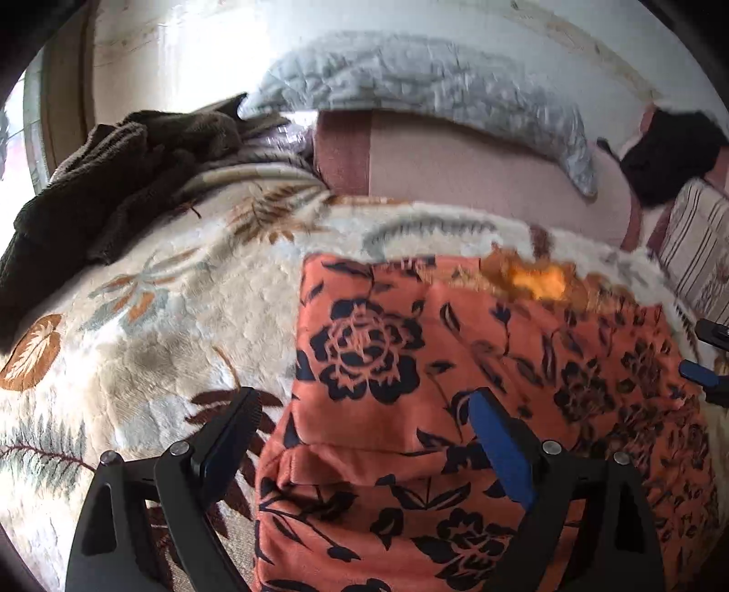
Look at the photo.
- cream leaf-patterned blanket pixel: (160, 319)
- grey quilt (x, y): (433, 87)
